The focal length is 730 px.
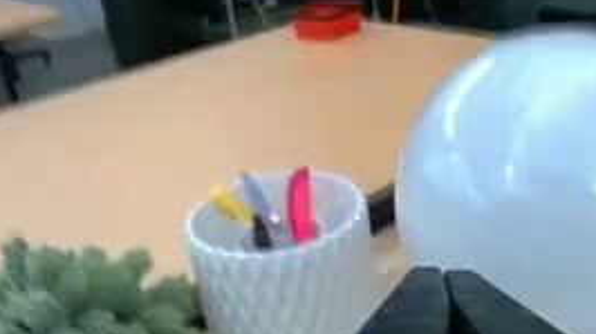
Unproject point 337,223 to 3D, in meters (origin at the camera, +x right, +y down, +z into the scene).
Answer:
(0.029, 0.040, 0.515)

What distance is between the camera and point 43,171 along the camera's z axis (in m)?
0.958

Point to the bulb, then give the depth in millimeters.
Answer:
(565, 187), 130 millimeters

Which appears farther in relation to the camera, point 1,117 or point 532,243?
point 1,117

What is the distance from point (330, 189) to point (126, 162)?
1.613ft

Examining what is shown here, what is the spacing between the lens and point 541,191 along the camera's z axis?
131 mm

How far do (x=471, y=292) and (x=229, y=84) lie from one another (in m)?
1.175

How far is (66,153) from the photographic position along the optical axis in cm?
101.2

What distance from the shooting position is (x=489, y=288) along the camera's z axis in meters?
0.095

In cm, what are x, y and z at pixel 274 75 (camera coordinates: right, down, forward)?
(-3.8, -15.8, 126.5)

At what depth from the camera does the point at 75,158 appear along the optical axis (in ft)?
3.276

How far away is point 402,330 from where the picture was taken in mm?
81

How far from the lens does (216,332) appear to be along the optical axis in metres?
0.482

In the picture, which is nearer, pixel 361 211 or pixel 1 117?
pixel 361 211

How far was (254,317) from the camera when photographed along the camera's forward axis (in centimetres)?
45.4

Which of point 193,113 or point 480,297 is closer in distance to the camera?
point 480,297

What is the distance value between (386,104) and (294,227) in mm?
576

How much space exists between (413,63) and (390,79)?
9.3 cm
